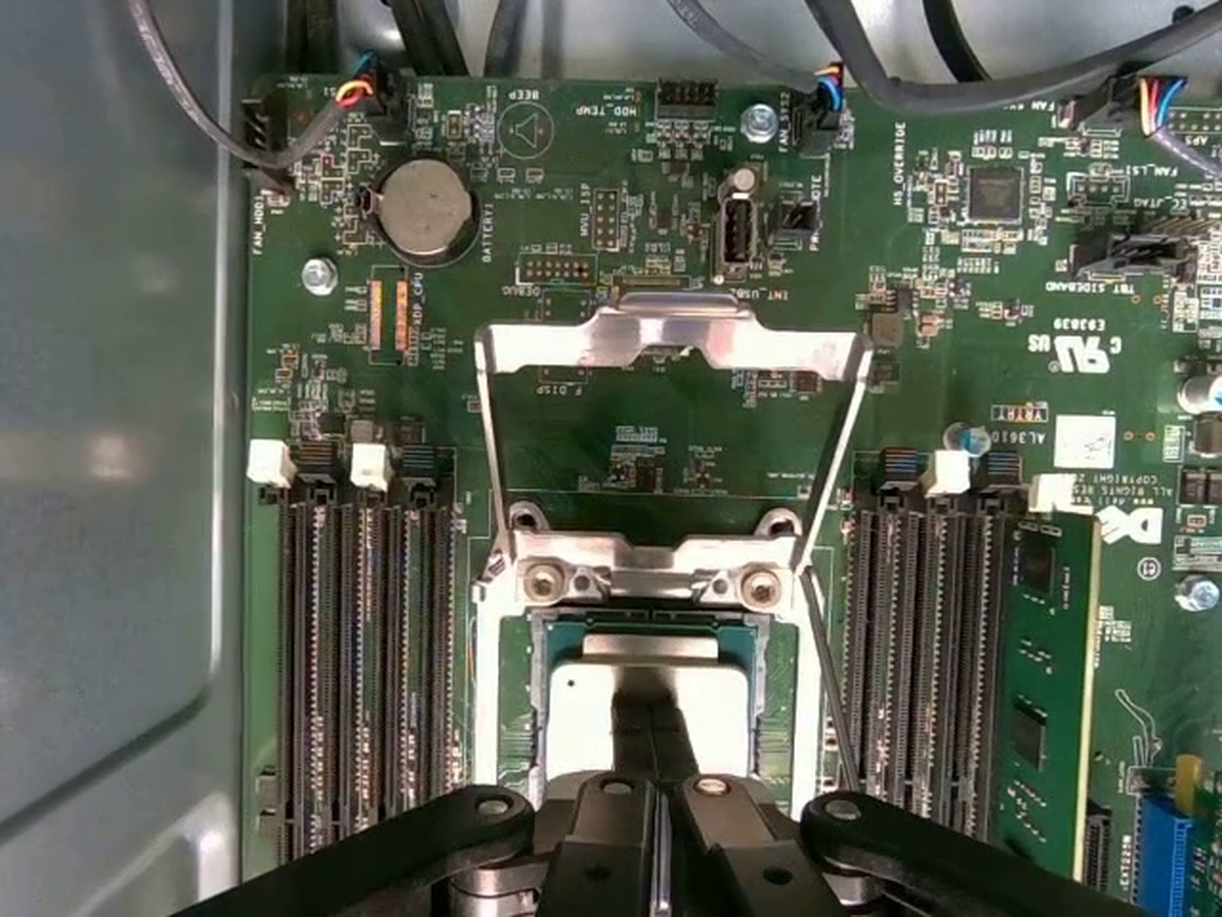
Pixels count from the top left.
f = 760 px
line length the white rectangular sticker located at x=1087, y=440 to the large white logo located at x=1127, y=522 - 21 millimeters
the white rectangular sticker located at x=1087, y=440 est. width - 14 millimeters
